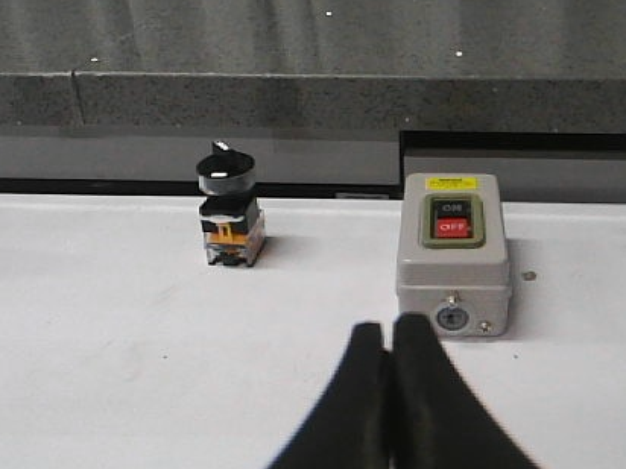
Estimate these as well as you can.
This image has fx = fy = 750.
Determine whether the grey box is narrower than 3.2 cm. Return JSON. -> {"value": false}
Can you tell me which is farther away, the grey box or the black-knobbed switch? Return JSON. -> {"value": "black-knobbed switch"}
